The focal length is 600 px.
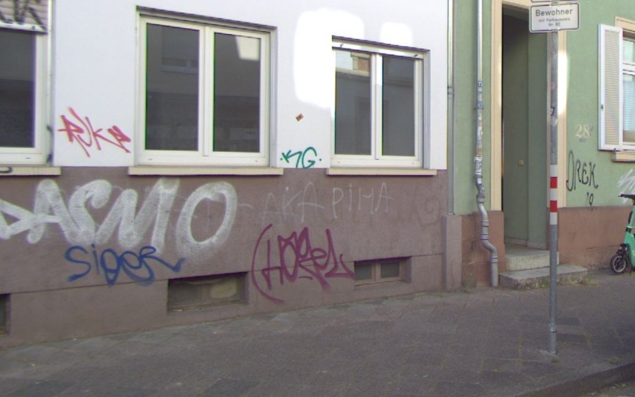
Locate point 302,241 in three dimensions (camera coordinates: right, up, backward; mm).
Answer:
(-145, -436, -6563)

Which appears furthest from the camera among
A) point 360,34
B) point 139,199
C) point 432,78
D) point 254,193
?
point 432,78

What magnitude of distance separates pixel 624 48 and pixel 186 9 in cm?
725

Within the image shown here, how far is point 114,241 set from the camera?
5.78 metres

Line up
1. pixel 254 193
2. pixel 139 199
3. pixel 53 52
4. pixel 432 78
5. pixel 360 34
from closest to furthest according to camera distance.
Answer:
1. pixel 53 52
2. pixel 139 199
3. pixel 254 193
4. pixel 360 34
5. pixel 432 78

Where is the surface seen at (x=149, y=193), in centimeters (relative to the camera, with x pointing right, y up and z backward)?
(-151, 5, -587)

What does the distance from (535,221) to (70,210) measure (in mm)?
6166

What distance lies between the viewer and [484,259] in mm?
7561

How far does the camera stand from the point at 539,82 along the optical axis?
27.9 ft

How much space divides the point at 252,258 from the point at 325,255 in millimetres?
837

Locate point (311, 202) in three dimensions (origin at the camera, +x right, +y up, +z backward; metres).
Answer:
(-0.05, -0.03, -6.65)

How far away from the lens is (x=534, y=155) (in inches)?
340

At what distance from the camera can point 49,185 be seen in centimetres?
550

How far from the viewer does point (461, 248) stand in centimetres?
749

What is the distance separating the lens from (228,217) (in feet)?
20.4

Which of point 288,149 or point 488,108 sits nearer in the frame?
point 288,149

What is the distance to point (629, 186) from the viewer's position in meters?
9.09

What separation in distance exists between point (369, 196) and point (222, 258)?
1.79 m

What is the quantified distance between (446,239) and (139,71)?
12.8 ft

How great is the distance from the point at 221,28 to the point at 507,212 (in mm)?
5388

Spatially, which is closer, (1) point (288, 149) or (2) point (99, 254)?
(2) point (99, 254)

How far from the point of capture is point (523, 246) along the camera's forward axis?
29.1 feet

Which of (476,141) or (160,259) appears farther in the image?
(476,141)
